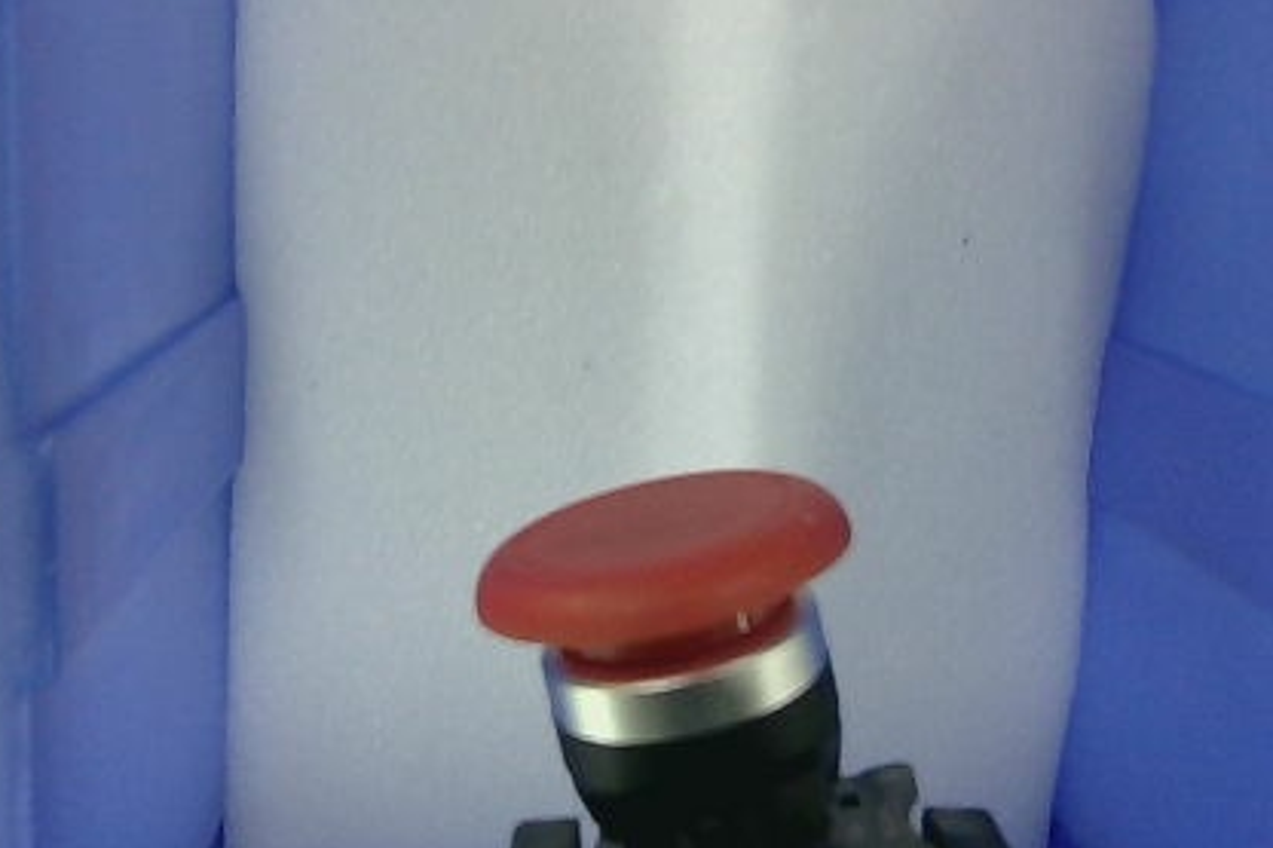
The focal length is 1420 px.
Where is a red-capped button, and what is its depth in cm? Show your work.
Position in the image: (644, 567)
Edges: (478, 613), (841, 513)
Size in pixels = sqrt((841 - 478)^2 + (613 - 513)^2) = 377 px
Real size: about 3.8 cm
Distance = focal length * real size / size in pixels = 1420 * 3.8 / 377 = 14.3 cm
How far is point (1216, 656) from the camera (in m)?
0.249
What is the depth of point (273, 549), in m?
0.280
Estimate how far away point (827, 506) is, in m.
0.148
